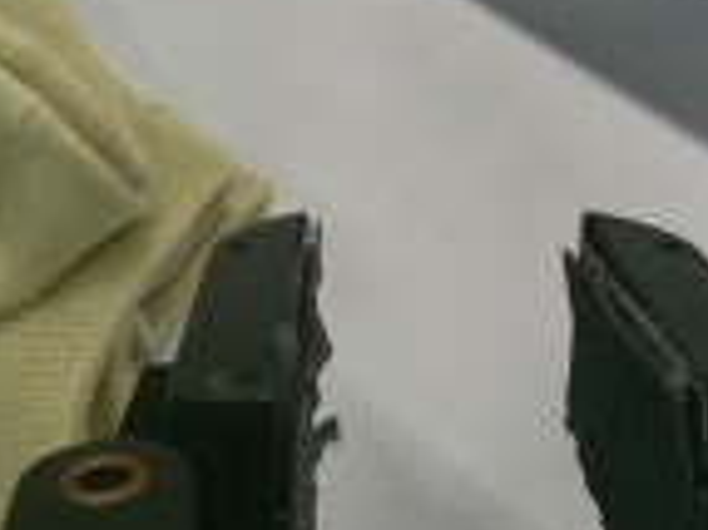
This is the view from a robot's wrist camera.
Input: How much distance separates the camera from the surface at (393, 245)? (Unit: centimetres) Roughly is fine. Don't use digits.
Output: sixteen centimetres
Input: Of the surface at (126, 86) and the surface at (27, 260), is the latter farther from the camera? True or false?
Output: false
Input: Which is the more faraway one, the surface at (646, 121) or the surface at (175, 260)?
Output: the surface at (646, 121)
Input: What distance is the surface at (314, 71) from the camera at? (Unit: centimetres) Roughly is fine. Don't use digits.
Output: seventeen centimetres
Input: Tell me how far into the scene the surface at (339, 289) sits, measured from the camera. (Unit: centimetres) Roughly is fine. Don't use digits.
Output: sixteen centimetres
